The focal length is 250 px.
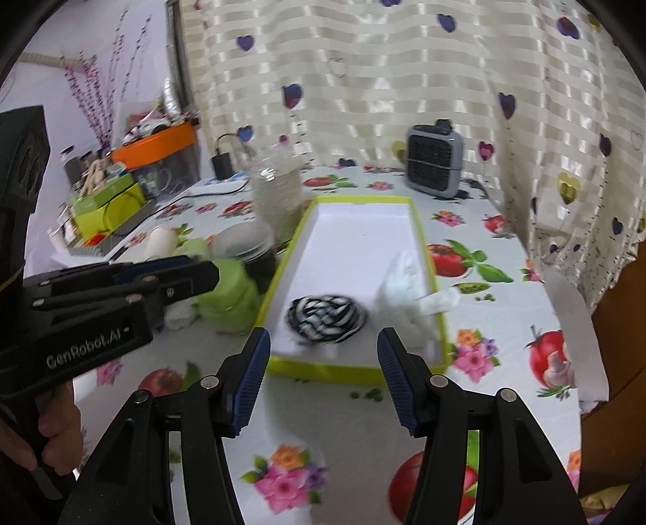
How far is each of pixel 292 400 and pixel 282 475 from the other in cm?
6.3

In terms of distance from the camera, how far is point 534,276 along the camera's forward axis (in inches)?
9.12

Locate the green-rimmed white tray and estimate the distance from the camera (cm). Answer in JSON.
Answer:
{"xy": [355, 370], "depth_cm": 16.4}

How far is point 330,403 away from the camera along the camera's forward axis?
173 millimetres

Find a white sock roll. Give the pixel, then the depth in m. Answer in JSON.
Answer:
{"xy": [408, 295], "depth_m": 0.181}

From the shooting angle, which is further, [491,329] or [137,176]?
[137,176]

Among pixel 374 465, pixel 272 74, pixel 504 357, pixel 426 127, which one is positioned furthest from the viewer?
pixel 272 74

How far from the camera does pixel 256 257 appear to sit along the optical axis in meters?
0.25

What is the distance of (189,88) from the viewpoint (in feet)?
1.86

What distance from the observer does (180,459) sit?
0.437ft

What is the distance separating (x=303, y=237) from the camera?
32.4cm

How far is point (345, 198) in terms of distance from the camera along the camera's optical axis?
38.0 cm

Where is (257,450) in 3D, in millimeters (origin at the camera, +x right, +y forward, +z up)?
(-47, 145, -134)

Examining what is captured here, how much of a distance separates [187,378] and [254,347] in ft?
0.54

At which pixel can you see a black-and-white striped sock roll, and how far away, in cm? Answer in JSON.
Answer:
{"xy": [327, 317], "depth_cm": 20.9}

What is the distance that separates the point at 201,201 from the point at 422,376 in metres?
0.62

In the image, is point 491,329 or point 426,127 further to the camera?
point 426,127

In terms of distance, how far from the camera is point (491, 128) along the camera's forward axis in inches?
16.05

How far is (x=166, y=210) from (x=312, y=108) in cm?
45.4

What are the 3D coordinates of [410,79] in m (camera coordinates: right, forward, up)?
(0.197, 0.404, 0.426)
